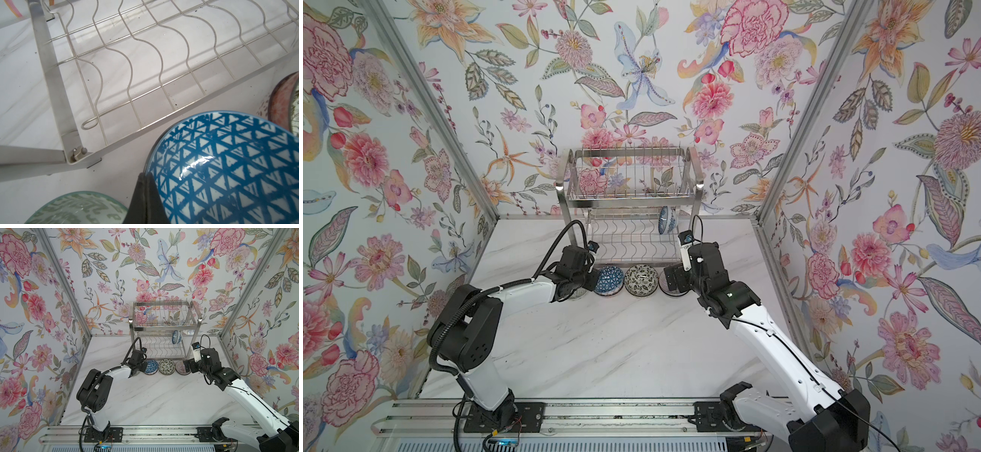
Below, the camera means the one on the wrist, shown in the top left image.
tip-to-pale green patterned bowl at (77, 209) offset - left 6.8 centimetres, down 5.3 centimetres and forward 1.0 centimetres
